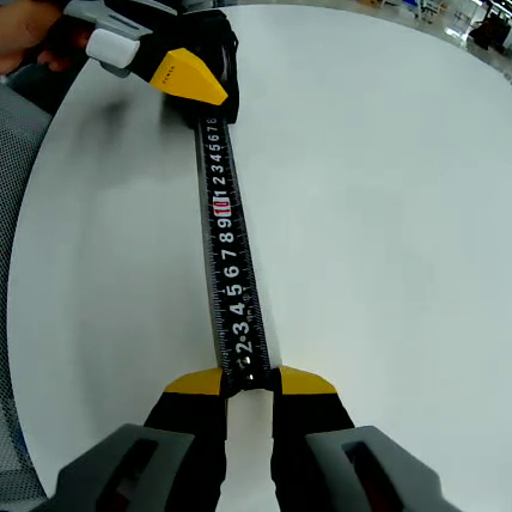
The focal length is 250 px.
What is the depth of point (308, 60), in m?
0.216
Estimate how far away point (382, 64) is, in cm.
22.2
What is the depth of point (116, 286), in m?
0.142
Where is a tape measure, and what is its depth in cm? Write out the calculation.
Location: (237, 314)
Opposite edges: (206, 258), (249, 250)
Apparent span = sqrt((249 - 206)**2 + (258 - 250)**2) = 44 px
Real span ~ 2.2 cm
Distance = focal length * real span / apparent span = 250 * 2.2 / 44 = 12.5 cm
